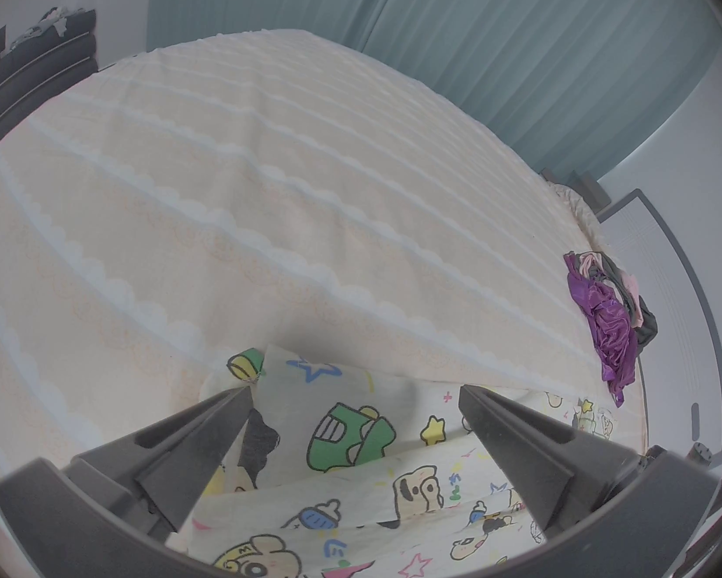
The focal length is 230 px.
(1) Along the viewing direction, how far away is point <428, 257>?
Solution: 22.1 centimetres.
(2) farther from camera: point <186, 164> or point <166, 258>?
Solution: Point <186, 164>.
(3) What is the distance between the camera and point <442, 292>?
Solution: 20.8 centimetres.
